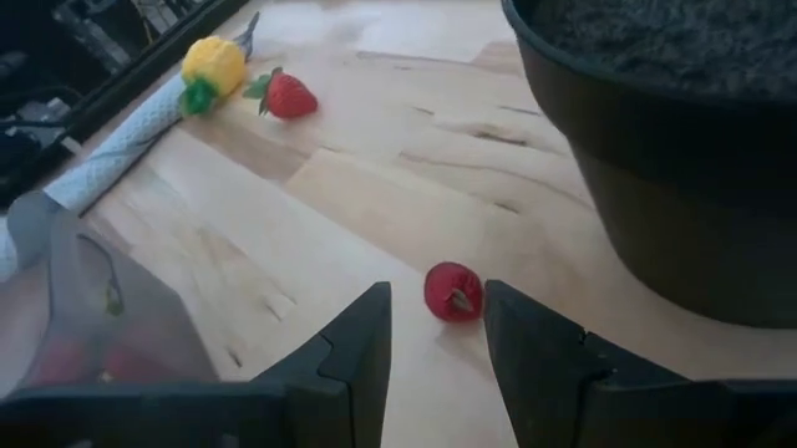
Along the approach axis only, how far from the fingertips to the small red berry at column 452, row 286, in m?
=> 0.035 m from the fingertips.
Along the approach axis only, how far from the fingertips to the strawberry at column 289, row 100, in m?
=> 0.200 m from the fingertips.
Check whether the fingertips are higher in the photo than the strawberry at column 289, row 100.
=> No.
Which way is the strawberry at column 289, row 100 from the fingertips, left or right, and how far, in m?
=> My estimate is 0.088 m left.
